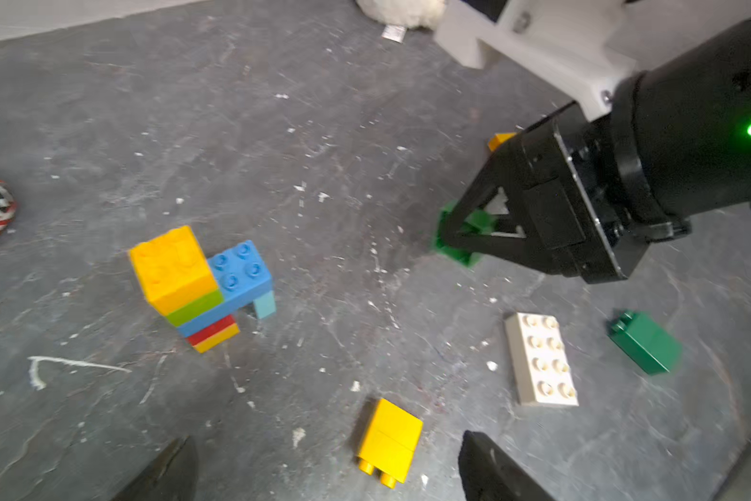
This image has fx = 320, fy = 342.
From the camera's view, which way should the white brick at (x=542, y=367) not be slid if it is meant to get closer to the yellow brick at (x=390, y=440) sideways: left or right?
right
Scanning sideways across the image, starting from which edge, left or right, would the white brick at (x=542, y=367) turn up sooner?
right
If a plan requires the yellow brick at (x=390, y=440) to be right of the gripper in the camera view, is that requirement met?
yes
